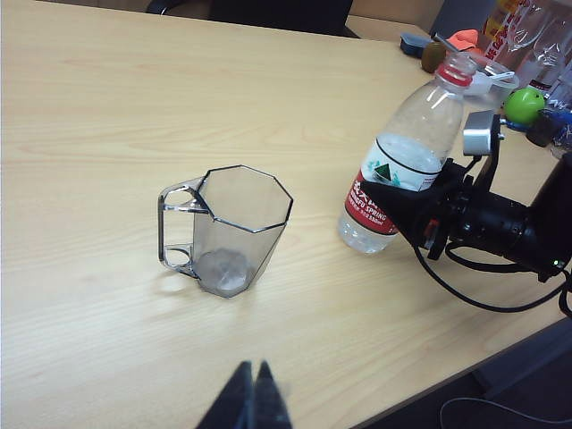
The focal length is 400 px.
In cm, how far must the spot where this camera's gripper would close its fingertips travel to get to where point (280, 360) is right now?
27.3

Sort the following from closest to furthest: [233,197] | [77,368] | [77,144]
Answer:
[77,368] → [233,197] → [77,144]

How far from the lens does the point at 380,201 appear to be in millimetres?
412

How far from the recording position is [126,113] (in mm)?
539

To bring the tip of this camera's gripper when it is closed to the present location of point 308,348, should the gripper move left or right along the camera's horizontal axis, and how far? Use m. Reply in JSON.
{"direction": "right", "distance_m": 0.023}

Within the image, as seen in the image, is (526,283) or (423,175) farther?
(526,283)

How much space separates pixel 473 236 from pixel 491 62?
0.829 metres

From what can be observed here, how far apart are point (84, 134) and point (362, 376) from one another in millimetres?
411

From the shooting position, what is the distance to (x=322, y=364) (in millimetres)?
362

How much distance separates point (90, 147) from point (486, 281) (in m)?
0.505

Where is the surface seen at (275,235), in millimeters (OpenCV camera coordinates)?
(-15, 16, 330)

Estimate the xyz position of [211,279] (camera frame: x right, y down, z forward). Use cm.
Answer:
(-7.4, 5.7, 36.3)

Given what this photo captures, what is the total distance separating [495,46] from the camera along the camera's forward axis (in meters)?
1.135

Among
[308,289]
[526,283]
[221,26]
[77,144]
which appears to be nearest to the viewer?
[308,289]

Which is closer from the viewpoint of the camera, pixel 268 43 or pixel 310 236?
pixel 310 236

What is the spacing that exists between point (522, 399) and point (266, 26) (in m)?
1.501

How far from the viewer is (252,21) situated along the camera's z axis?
4.339ft

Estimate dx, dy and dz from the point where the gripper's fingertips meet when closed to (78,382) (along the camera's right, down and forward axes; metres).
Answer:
(-0.147, 0.083, 0.200)

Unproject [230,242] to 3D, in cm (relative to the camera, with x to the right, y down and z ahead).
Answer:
(-5.1, 2.2, 32.2)

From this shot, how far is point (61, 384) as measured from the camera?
0.291 metres

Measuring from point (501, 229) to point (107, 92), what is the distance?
0.516 meters

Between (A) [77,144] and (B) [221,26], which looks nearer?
(A) [77,144]

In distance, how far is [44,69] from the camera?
1.819 feet

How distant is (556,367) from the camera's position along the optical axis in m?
1.499

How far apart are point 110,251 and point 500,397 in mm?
1410

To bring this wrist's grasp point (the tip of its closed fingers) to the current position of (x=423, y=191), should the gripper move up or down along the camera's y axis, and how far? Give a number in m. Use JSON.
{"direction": "up", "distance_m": 0.061}

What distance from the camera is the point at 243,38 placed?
2.734 ft
